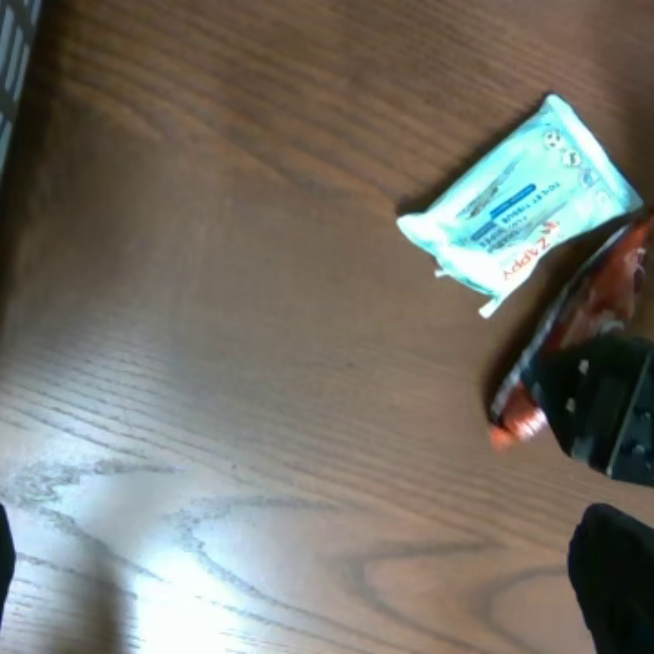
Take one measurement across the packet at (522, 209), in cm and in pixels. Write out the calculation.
Physical size ≈ 12.7 cm
Edges: (442, 275), (600, 146)
Apparent size = √((600 − 442)² + (275 − 146)²) = 204 px
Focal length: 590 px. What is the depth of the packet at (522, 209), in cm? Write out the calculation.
Distance from the camera = focal length × physical size / apparent size = 590 × 12.7 / 204 = 36.7 cm
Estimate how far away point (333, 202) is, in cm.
35.0
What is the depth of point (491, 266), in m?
0.33
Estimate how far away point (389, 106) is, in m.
0.35
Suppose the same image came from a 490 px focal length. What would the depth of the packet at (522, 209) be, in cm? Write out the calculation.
Distance from the camera = focal length × physical size / apparent size = 490 × 12.7 / 204 = 30.5 cm
